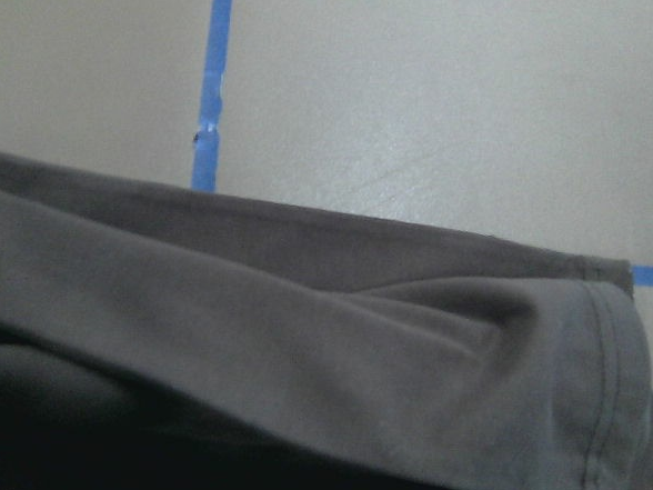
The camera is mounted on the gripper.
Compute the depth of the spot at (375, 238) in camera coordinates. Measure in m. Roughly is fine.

0.21 m

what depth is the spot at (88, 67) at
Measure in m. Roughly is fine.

0.23 m

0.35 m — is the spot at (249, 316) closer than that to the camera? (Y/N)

Y

